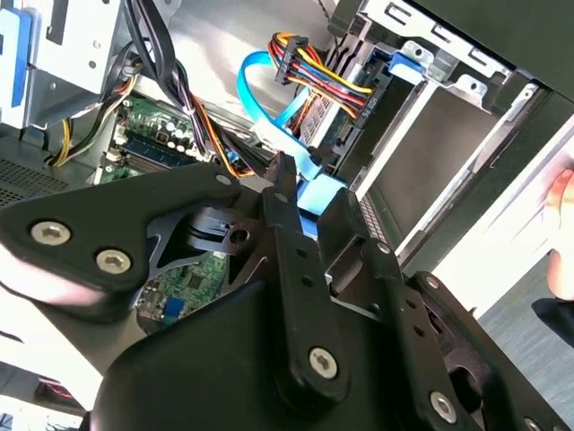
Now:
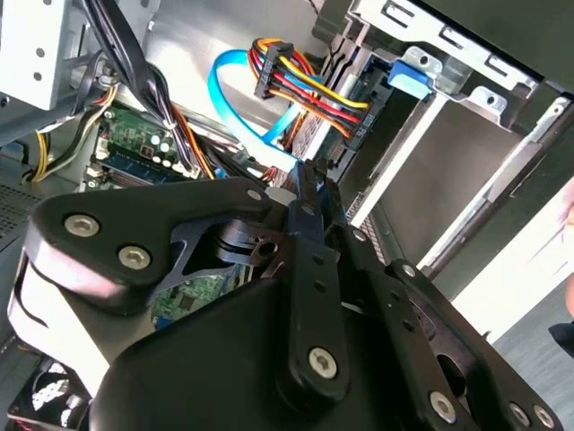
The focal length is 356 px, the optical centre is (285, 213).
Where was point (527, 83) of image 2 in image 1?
[503, 71]
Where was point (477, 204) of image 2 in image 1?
[463, 175]
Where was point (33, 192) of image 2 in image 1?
[55, 176]
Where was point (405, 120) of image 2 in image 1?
[403, 103]
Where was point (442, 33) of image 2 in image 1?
[434, 30]
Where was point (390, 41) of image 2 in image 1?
[386, 37]
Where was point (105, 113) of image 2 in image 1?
[124, 102]
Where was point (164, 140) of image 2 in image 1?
[178, 127]
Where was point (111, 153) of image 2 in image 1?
[129, 139]
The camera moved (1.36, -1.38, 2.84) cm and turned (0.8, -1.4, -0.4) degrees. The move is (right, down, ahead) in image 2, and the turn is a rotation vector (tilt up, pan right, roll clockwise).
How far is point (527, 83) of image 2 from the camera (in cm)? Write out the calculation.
Same point in image 1: (503, 71)
Lens distortion: small
With the camera's turn undone = (503, 71) rotated by (-0.8, 1.4, 0.4) degrees = (515, 76)
Parallax in x = 515 - 527 = -12 px
Pixels from centre = 515 - 285 = 230 px
Depth = (focal length * move right - pixels from centre * move ahead) / parallax = (356 * 1.36 - 230 * 2.84) / (-12) = (484.16 - 653.2) / (-12) = -169.04 / (-12) = 14.1 cm
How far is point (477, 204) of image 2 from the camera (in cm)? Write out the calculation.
Same point in image 1: (463, 175)
Lens distortion: small
With the camera's turn undone = (463, 175) rotated by (-0.8, 1.4, 0.4) degrees = (474, 181)
Parallax in y = 181 - 204 = -23 px
Pixels from centre = 181 - 213 = -32 px
Depth = (focal length * move down - pixels from centre * move ahead) / parallax = (356 * (-1.38) - (-32) * 2.84) / (-23) = (-491.28 - (-90.88)) / (-23) = -400.4 / (-23) = 17.4 cm
